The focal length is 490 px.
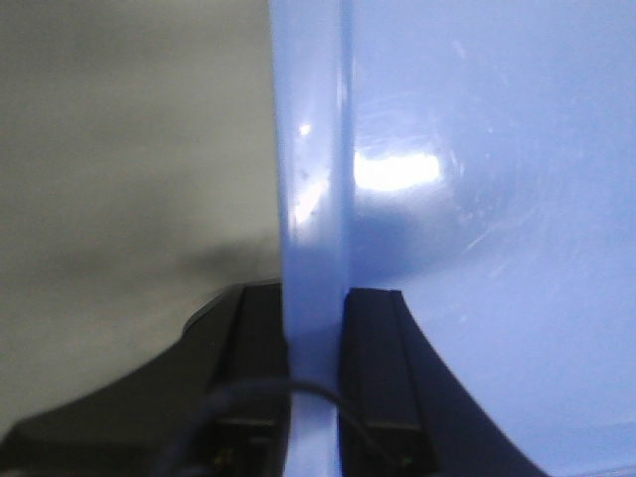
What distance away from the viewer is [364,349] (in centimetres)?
8.5

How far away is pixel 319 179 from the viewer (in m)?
0.10

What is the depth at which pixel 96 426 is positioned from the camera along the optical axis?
0.06 m

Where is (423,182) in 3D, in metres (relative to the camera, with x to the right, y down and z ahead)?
(0.032, -0.009, 0.135)

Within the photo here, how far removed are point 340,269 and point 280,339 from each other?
20 millimetres

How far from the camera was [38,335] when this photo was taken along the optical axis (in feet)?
3.18

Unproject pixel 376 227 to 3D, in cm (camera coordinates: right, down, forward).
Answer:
(2.0, 0.3, 13.8)

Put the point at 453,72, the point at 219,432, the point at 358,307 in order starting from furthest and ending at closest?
the point at 453,72
the point at 358,307
the point at 219,432

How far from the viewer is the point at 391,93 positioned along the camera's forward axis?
0.420 feet

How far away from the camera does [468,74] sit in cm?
12.9

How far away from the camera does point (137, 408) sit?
6.5 cm

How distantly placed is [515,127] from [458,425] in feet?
0.30

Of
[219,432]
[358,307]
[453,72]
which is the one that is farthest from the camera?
[453,72]

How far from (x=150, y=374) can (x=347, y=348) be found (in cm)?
3.5

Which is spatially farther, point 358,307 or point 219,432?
point 358,307

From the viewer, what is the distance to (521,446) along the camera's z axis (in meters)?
0.17

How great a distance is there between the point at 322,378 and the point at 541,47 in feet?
0.33

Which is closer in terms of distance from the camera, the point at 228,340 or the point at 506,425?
the point at 228,340

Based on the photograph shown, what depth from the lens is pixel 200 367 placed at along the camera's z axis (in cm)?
7.7

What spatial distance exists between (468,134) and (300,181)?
0.191 ft

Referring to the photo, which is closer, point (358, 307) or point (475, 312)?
point (358, 307)

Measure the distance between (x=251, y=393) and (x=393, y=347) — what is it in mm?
26

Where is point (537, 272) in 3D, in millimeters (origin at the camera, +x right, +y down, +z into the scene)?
(68, 17, 146)
